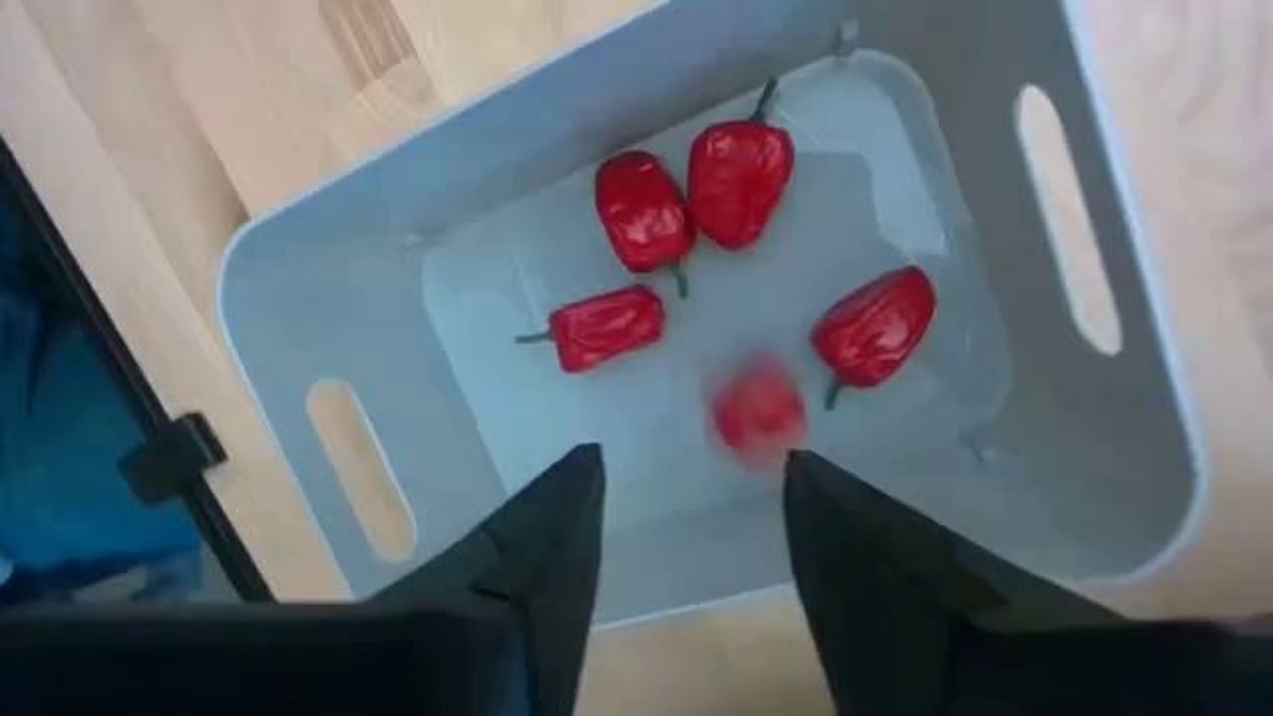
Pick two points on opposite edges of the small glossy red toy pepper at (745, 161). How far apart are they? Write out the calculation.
True span ≈ 2.9 cm
Edges: (699, 138), (786, 181)
Apparent span = sqrt((786 - 699)^2 + (181 - 138)^2) = 97 px
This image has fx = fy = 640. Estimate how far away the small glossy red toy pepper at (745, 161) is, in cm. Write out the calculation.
Depth = focal length * true span / apparent span = 640 * 2.9 / 97 = 19.1 cm
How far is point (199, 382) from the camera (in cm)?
28.5
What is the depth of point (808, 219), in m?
0.204
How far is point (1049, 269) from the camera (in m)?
0.146
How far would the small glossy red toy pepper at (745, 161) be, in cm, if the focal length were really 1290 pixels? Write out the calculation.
Depth = focal length * true span / apparent span = 1290 * 2.9 / 97 = 38.6 cm
